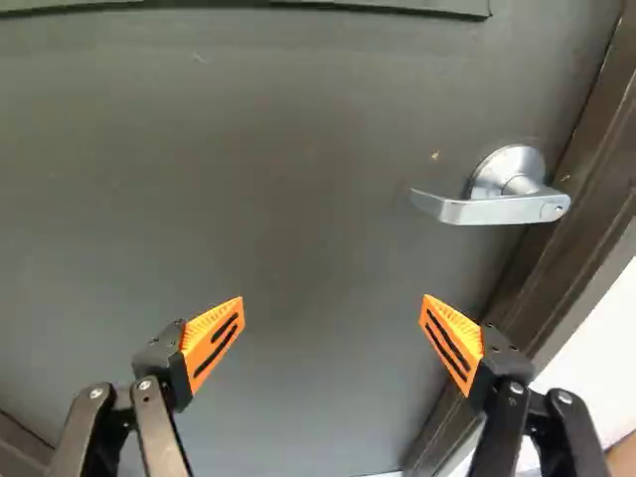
Check whether the distance from the camera to the spot at (573, 422) is below 70 millimeters. (yes/no)
Answer:
no
How far does the camera sit from the spot at (218, 29)?
Answer:
about 185 millimeters
Tell me if the spot at (394, 356) is nearer to the camera than 1000 millimeters. (yes/no)
Answer:
yes
Work out how far the spot at (435, 263) is from the camera's viewpoint.
Answer:
about 336 millimeters
Which has more distance from the camera: the spot at (486, 162) or the spot at (233, 79)?
Answer:
the spot at (486, 162)
What's the as-the-crow-flies distance from the spot at (394, 356) to the spot at (346, 37)?
Answer:
about 464 millimeters
the spot at (346, 37) further than 480 millimeters from cam
(yes/no)
Answer:
no
